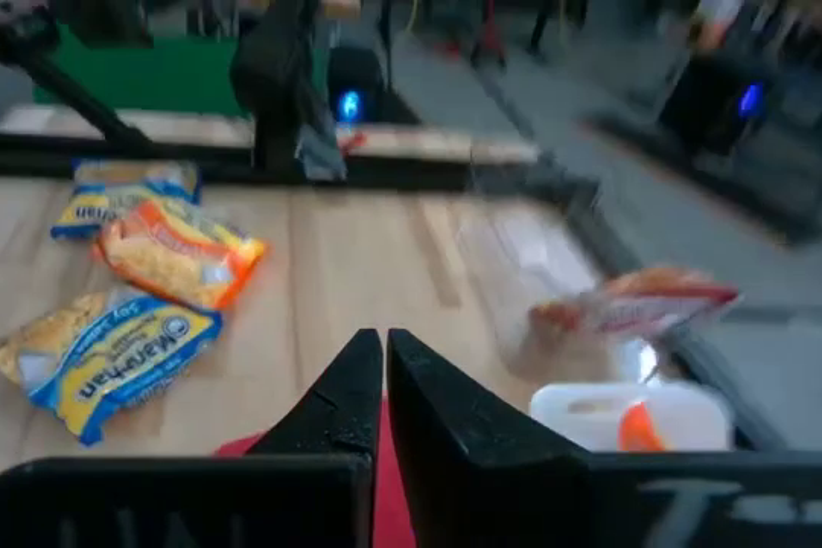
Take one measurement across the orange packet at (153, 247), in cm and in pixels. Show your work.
Real size ≈ 13.3 cm
Opposite edges: (104, 229), (245, 283)
Size in the image = √((245 - 104)² + (283 - 229)²) = 151 px
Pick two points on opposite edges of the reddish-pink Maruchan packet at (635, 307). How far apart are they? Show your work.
Real size ≈ 4.8 cm
Opposite edges: (625, 276), (645, 335)
Size in the image = √((645 - 625)² + (335 - 276)²) = 62 px
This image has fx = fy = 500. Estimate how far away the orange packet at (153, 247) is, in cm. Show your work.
Distance = focal length × real size / size in the image = 500 × 13.3 / 151 = 44.0 cm
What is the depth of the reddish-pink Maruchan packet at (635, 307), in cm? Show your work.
Distance = focal length × real size / size in the image = 500 × 4.8 / 62 = 38.7 cm
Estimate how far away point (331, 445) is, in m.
0.061
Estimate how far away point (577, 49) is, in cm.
449.4
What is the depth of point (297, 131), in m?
0.570
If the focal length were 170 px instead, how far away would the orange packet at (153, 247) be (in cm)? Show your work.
Distance = focal length × real size / size in the image = 170 × 13.3 / 151 = 15.0 cm
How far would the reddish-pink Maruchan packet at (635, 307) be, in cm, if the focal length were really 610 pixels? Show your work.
Distance = focal length × real size / size in the image = 610 × 4.8 / 62 = 47.2 cm
